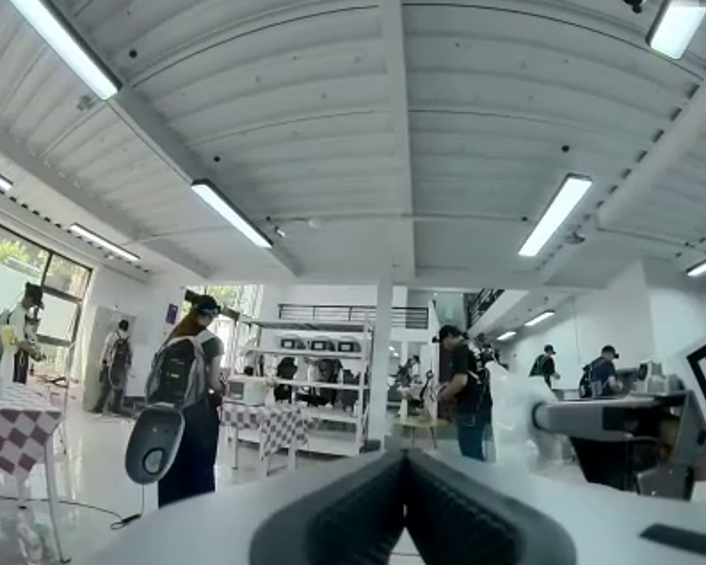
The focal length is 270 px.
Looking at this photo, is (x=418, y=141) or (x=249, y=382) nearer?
(x=418, y=141)

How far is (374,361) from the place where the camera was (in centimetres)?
376.6

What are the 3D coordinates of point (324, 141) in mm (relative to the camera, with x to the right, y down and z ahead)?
(-256, -1157, 2139)

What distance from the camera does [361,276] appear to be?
14.258 feet

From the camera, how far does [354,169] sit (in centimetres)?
240.5

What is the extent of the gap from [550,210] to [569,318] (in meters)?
3.61

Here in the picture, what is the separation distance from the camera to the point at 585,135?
1.48 meters

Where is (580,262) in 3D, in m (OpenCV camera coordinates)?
(3.210, -0.398, 3.016)

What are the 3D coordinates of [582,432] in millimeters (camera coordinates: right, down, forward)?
(170, 111, 135)

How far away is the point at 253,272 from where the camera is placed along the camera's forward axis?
15.551 feet

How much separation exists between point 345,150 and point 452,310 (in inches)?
151.50

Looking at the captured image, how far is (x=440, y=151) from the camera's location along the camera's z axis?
205.3 cm

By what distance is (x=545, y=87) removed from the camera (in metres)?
1.30

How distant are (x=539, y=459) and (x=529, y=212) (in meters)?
3.03

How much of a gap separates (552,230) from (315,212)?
8.076 ft

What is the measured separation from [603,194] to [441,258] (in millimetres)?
2244

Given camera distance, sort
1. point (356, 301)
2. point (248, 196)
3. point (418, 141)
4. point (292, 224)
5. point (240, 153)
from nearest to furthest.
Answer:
point (418, 141), point (240, 153), point (248, 196), point (292, 224), point (356, 301)

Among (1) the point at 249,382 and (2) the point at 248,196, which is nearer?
(1) the point at 249,382

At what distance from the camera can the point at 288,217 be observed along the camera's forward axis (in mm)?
3248

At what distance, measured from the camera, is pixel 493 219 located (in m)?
2.66

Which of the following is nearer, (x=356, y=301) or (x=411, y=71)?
(x=411, y=71)

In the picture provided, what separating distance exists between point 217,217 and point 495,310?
4.64 meters

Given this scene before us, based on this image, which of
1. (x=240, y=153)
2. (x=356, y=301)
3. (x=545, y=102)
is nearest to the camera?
(x=545, y=102)
